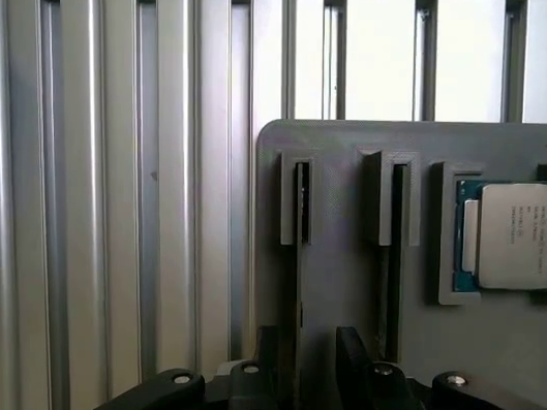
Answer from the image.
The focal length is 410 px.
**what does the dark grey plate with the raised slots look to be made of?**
It looks like it's made of plastic.

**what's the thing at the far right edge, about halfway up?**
a computer processor (CPU)

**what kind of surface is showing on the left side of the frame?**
silvery ridged surface with slots

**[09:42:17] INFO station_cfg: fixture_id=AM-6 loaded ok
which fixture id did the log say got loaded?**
AM-6

**i need the depth for the point at (247, 74)
Use inches. Digits only.**
7

